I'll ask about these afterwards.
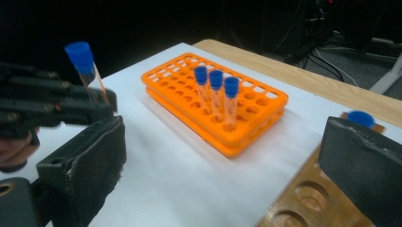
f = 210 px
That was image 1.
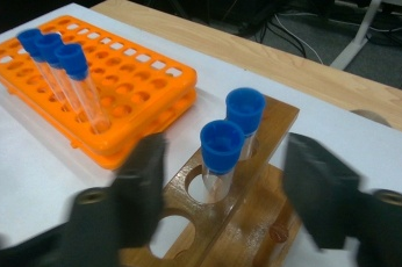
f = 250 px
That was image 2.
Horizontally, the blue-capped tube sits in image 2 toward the left.
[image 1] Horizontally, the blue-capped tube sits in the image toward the left.
